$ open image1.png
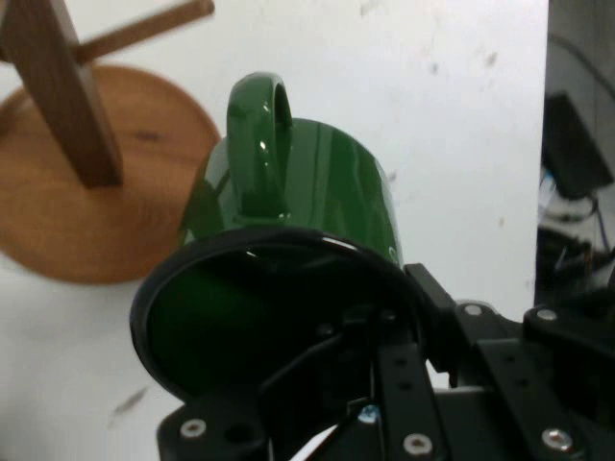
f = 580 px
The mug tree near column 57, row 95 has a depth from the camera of 24 centimetres.
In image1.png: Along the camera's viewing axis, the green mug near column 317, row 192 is 16 centimetres out.
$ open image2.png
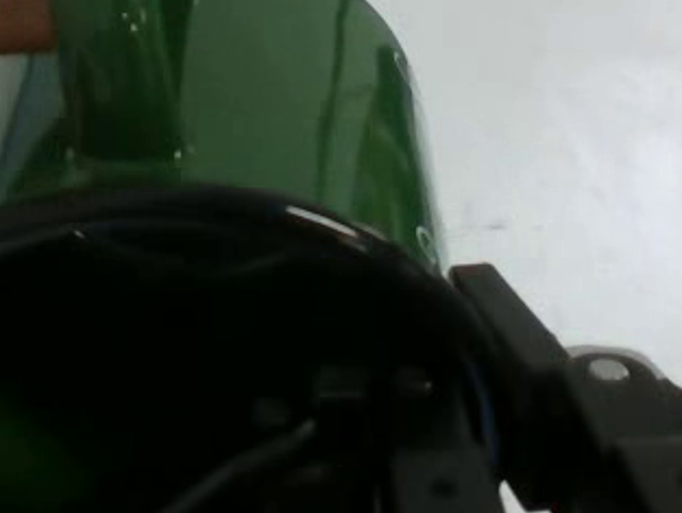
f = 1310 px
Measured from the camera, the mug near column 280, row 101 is 17 centimetres away.
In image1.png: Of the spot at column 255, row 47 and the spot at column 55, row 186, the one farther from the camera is the spot at column 255, row 47.
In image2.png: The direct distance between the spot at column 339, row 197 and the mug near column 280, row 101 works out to 2 centimetres.
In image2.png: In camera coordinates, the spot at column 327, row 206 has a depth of 15 centimetres.
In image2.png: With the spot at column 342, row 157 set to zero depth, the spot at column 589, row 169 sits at 32 centimetres.
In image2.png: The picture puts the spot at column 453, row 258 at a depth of 42 centimetres.
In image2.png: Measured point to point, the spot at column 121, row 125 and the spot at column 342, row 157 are 3 centimetres apart.
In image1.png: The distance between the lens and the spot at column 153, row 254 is 35 centimetres.
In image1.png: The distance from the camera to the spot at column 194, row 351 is 19 centimetres.
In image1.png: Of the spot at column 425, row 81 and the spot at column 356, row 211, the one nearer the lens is the spot at column 356, row 211.
